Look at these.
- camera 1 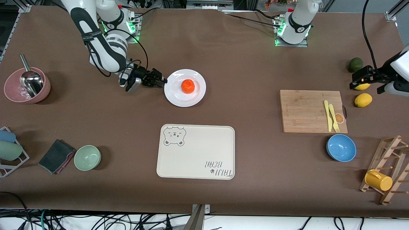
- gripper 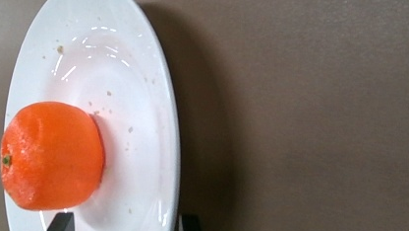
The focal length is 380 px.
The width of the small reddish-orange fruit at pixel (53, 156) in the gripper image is 6.6 cm.
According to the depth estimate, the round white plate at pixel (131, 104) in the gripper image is 23.8 cm from the camera.
